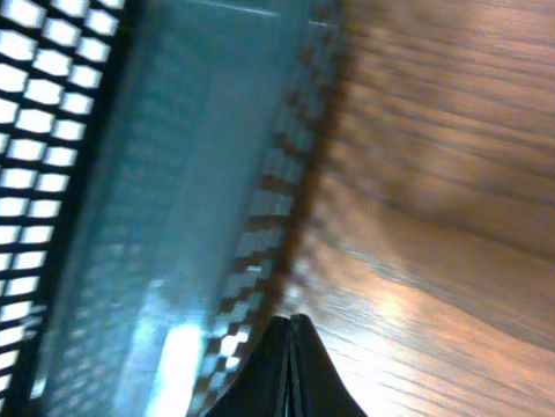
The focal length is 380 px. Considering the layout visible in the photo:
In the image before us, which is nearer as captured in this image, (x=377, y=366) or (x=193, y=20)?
(x=377, y=366)

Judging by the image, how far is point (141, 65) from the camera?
0.577 ft

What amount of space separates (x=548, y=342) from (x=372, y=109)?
10.6cm

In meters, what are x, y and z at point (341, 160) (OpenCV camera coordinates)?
(0.027, -0.020, 0.154)

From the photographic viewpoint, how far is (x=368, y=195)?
0.150 meters

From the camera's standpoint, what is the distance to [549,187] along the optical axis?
0.130 metres

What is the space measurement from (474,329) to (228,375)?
102 mm

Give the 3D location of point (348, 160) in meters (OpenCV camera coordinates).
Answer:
(0.029, -0.020, 0.153)

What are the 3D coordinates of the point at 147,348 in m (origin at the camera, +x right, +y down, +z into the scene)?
(-0.060, 0.065, 0.175)

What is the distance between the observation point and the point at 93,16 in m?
0.163

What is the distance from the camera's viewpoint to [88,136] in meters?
0.176

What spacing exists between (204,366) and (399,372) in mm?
83

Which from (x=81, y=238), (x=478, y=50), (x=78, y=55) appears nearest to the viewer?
(x=478, y=50)

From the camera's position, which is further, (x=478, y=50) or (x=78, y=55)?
(x=78, y=55)

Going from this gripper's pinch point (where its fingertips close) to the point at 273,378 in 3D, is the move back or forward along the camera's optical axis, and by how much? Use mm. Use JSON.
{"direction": "back", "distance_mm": 27}

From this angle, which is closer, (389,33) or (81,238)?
(389,33)

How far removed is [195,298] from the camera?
168mm

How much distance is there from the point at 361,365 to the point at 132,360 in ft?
0.347

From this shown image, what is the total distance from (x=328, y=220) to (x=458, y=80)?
74 mm

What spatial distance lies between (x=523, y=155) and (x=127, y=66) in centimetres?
17.2

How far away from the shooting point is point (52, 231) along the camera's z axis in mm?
177

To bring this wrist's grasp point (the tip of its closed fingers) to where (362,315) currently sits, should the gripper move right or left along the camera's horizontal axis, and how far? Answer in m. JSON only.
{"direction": "right", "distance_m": 0.032}

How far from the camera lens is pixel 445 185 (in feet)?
0.463

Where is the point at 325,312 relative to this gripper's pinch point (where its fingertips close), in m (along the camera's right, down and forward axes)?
(0.018, 0.008, 0.059)

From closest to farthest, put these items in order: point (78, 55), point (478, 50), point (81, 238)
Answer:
point (478, 50)
point (78, 55)
point (81, 238)

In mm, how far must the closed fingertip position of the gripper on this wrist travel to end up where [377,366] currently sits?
69

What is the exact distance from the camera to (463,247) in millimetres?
138
